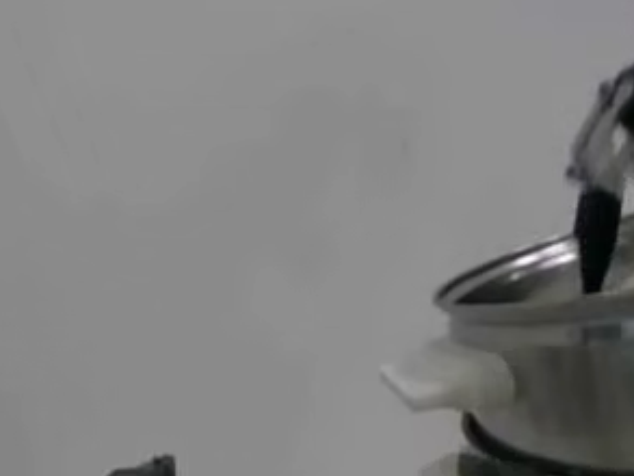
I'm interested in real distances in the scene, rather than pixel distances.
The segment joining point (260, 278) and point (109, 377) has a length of 17 cm.
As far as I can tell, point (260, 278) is 66 cm from the camera.
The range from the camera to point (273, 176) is 66 cm.
